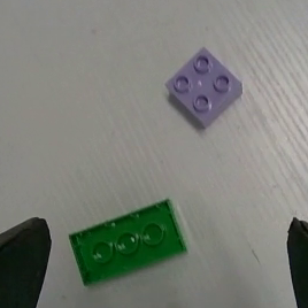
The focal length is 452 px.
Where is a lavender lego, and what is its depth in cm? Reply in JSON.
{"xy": [205, 87], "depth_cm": 25.4}
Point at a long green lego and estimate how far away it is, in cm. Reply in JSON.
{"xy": [129, 240], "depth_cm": 26.6}
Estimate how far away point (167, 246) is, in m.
0.26
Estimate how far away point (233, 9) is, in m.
0.28
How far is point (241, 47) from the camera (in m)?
0.27
